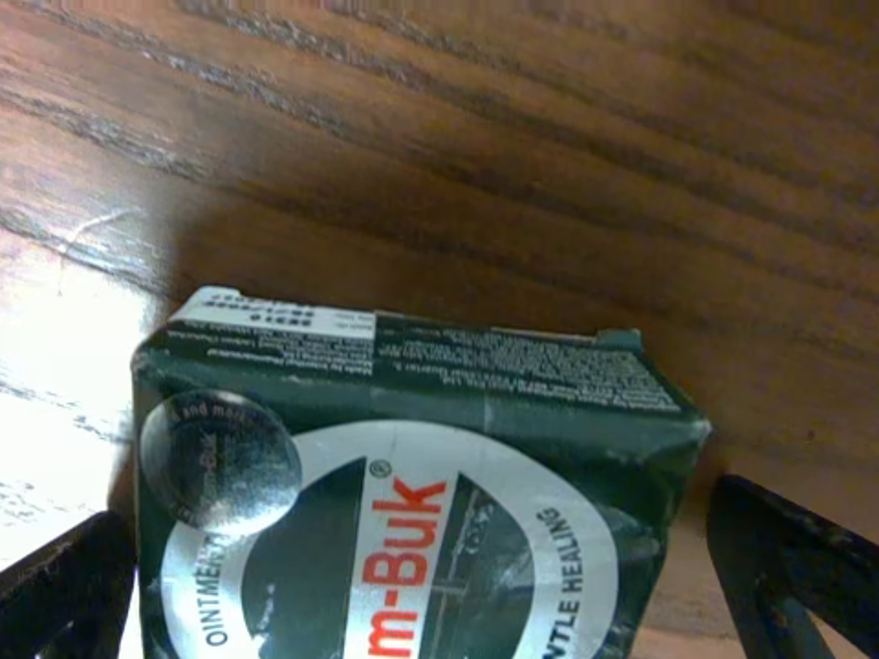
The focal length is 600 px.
My fingers vs the dark green zam-buk box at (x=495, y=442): how far apart, left to right (inches)?
Answer:
That's 0.4 inches to the right.
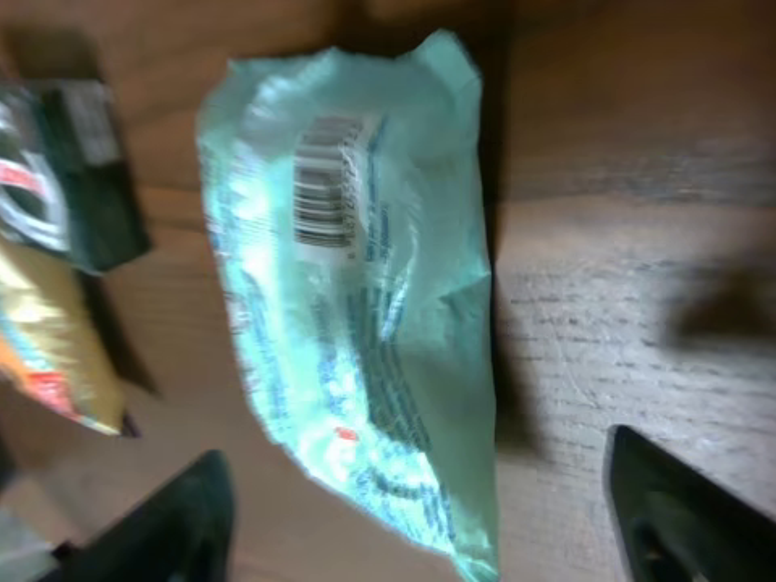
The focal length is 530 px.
My fingers vs the pale green plastic pack: how far apart, left to right (inches)?
Answer:
That's 0.4 inches to the left.
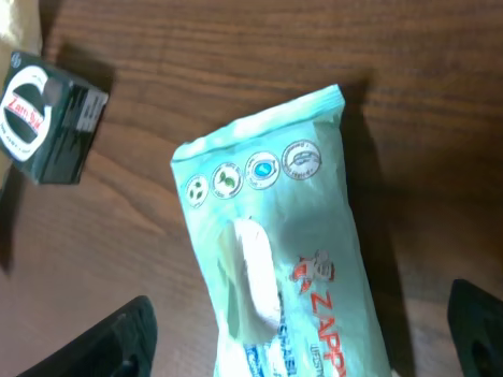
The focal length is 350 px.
My fingers vs the pale green plastic pack: how far apart, left to right (inches)?
Answer:
That's 0.4 inches to the left.
